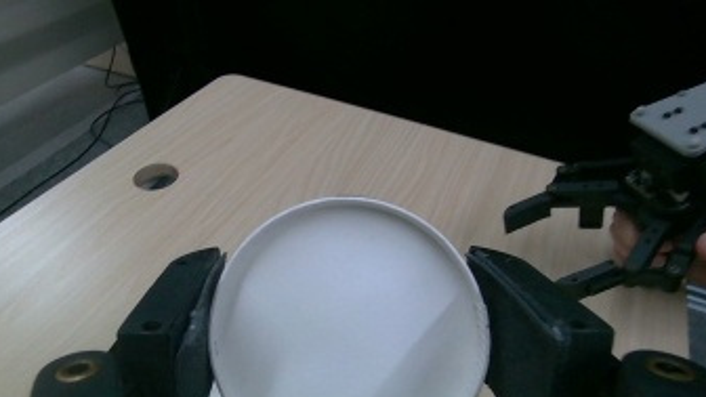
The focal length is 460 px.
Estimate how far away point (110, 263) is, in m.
0.411
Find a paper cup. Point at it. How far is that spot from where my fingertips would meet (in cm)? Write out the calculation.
Where the fingertips would meet: at (339, 282), depth ≈ 11.4 cm
Paper cup: at (351, 330), depth ≈ 8.8 cm
Ahead = object depth - fingertip depth = 8.8 - 11.4 = -2.6 cm
Right of the fingertips ≈ 0.0 cm
Down from the fingertips ≈ 0.8 cm
Distance = √(ahead² + right² + down²) = √((-2.6)² + 0.0² + 0.8²) = 2.7 cm
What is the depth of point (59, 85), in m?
1.930
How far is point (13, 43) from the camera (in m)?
1.299
